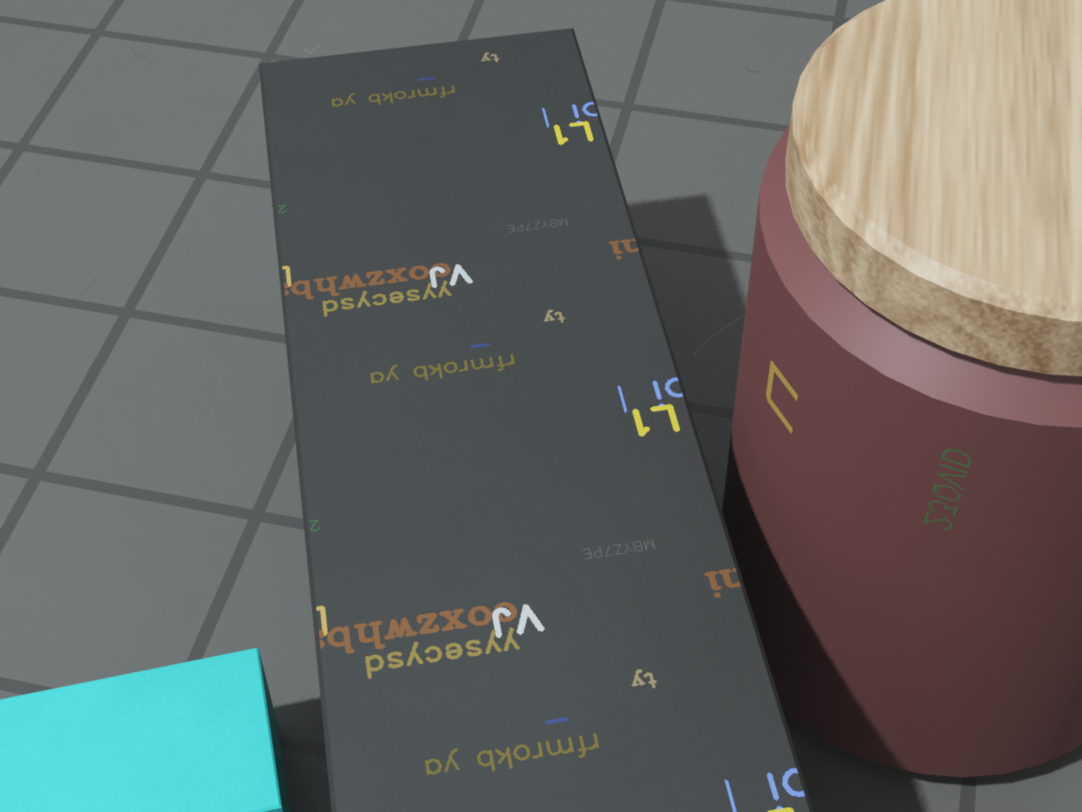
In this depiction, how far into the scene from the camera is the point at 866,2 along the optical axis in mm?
490

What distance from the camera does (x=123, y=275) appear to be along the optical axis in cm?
41.7

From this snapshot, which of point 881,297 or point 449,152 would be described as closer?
point 881,297

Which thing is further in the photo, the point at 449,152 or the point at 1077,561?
the point at 449,152

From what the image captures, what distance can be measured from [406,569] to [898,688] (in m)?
0.094

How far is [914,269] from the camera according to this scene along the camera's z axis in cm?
23.5

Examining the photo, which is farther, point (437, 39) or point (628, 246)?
point (437, 39)

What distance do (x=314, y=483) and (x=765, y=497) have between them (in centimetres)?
7.9

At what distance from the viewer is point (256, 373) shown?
1.296 ft

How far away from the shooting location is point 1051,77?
260 millimetres

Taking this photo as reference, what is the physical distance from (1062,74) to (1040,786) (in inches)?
5.53

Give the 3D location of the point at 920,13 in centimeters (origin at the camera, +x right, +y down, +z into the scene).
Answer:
(6.2, -6.4, 27.2)

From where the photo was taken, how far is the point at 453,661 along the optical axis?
259 mm

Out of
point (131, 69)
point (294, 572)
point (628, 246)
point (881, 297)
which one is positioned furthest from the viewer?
point (131, 69)

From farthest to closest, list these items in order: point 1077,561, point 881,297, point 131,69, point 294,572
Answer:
1. point 131,69
2. point 294,572
3. point 1077,561
4. point 881,297

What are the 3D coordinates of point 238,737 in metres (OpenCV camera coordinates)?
(-0.054, 0.060, 0.299)

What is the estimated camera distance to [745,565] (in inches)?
12.40

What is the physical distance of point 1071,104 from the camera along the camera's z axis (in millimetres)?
256

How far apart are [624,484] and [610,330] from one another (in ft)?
0.119

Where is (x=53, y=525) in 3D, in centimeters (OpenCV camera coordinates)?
(-10.7, 2.6, 36.6)

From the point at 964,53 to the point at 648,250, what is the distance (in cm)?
16.3

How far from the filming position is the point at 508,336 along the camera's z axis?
305 millimetres

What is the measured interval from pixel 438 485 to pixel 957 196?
98 millimetres
